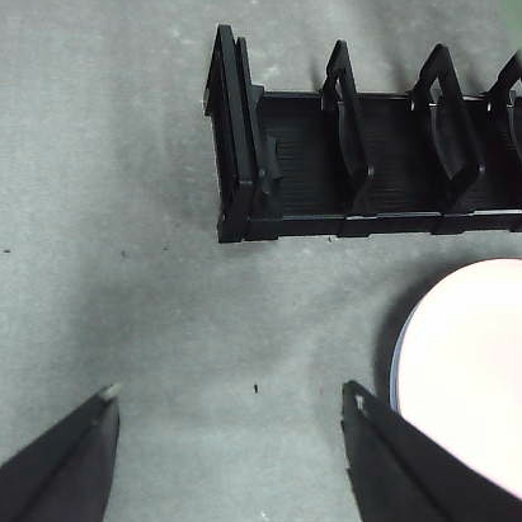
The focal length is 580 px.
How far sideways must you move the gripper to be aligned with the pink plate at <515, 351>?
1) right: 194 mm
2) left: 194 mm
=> 1
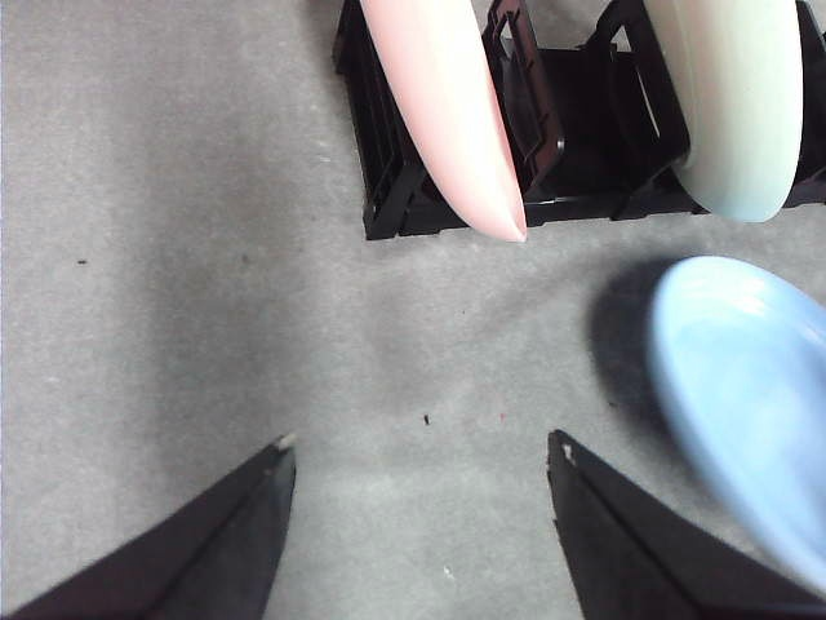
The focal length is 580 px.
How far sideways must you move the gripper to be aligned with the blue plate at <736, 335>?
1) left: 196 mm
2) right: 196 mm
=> 2
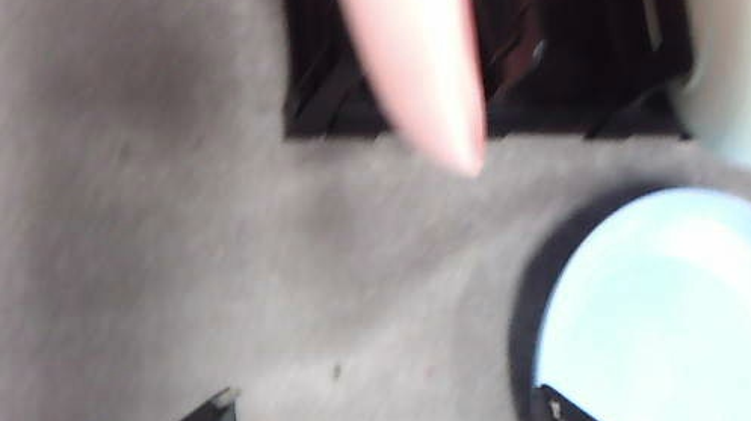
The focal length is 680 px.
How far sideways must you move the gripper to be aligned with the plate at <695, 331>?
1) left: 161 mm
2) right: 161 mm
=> 2
